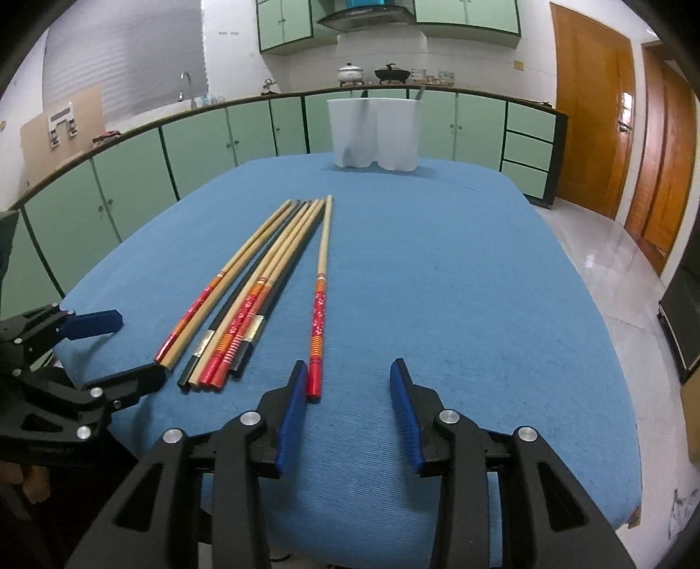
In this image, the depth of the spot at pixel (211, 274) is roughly 8.0 in.
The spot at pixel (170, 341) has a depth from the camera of 5.5 in.
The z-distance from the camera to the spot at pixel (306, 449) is 4.0 in.
